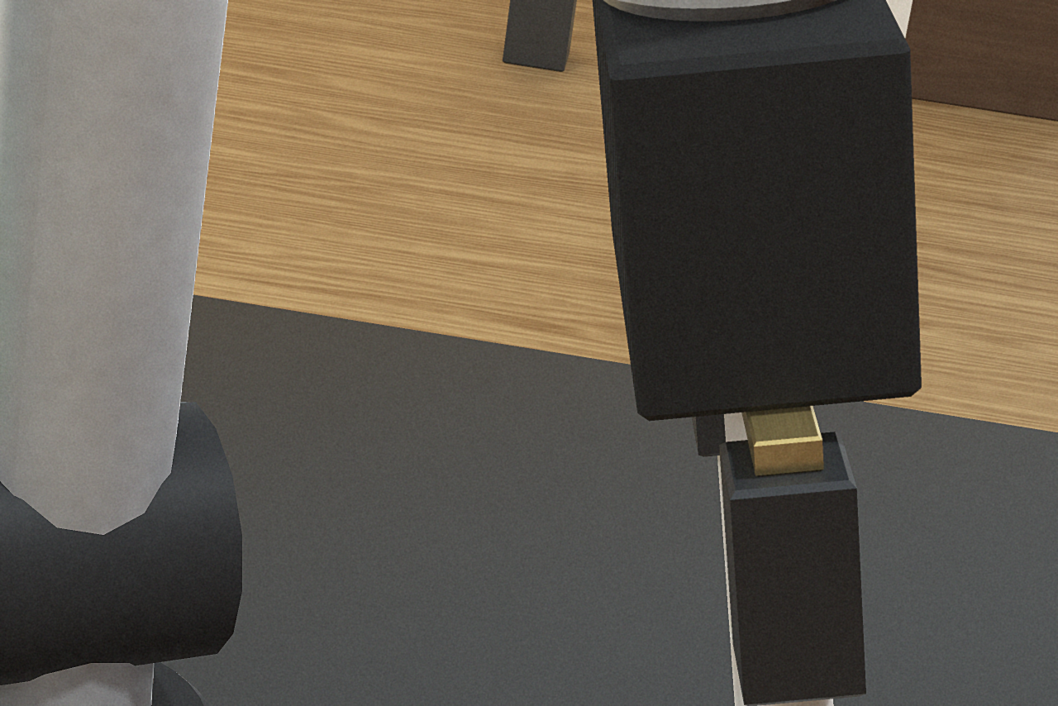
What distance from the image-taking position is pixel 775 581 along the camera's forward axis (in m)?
0.412

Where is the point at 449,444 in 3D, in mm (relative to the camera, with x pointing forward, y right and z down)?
(1247, -37, 43)

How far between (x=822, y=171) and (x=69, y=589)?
0.522 metres

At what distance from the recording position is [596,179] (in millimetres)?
3519

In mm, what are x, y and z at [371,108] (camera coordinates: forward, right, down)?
(3651, -215, -333)

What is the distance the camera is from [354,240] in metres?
3.238

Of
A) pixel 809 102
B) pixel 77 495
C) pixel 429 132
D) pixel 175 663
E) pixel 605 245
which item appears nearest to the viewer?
pixel 809 102

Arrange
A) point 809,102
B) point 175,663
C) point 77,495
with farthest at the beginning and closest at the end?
point 175,663 > point 77,495 > point 809,102

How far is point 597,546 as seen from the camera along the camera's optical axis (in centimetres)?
117.7

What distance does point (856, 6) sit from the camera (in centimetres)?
40.8

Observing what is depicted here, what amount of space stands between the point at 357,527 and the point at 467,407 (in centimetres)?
13.5

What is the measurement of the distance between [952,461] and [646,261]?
3.000 feet

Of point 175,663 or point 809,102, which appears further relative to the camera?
point 175,663

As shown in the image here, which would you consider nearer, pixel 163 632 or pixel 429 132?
pixel 163 632

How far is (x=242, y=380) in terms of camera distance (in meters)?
1.279

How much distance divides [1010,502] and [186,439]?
50.1cm

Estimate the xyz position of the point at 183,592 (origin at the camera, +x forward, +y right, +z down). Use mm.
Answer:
(891, -115, 80)

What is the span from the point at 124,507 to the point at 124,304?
0.079m

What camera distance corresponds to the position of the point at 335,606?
1105mm

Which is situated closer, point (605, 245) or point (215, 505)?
point (215, 505)

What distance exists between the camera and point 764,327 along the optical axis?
40.9 cm

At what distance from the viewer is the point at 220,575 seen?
896mm

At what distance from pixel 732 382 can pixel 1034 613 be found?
791mm
